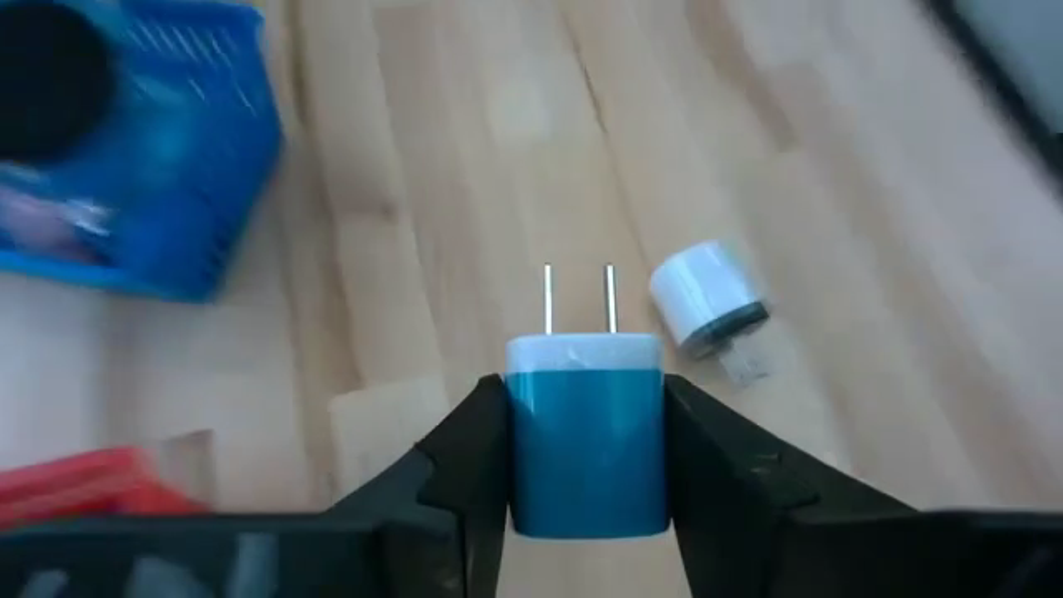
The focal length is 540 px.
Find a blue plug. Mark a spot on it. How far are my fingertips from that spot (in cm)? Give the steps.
Where the fingertips would meet: pixel (586, 398), depth ≈ 11.0 cm
Blue plug: pixel (585, 382), depth ≈ 9.0 cm
Forward = object depth − fingertip depth = 9.0 − 11.0 = -2.0 cm
Right of the fingertips ≈ -0.2 cm
Down from the fingertips ≈ -0.6 cm
Total distance = √(forward² + right² + down²) = √((-2.0)² + (-0.2)² + (-0.6)²) = 2.1 cm
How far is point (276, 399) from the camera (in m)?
0.20
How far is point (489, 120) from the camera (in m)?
0.24
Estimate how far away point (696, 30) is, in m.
0.26
